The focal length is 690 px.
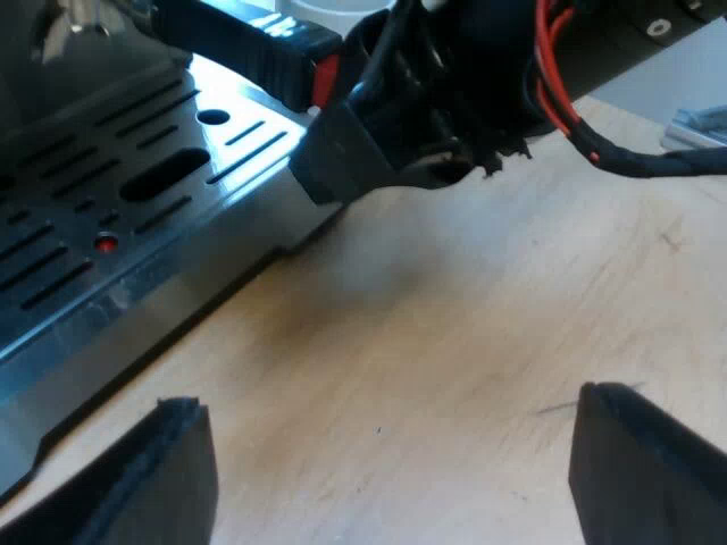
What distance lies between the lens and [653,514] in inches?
3.59

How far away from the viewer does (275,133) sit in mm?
394

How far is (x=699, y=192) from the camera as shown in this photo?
20.15 inches

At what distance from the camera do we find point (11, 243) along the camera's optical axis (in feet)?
1.008

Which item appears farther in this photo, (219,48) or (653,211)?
(653,211)

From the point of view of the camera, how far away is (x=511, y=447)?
1.095ft

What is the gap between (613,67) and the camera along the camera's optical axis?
204 millimetres

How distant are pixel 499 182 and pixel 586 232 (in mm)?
71

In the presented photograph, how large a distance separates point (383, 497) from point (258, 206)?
0.158 metres

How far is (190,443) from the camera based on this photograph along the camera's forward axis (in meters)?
0.106

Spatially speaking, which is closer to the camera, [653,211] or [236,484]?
[236,484]

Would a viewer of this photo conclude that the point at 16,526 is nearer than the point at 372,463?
Yes

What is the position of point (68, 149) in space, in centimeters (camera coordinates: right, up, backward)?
(-15.8, 7.3, -36.0)

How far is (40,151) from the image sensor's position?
35.6 centimetres

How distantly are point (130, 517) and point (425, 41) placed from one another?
6.30 inches

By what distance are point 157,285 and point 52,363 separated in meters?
0.056

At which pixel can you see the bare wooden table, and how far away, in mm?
(454, 307), 396 mm

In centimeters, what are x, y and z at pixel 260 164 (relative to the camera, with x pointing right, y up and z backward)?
(-6.1, 6.8, -37.2)
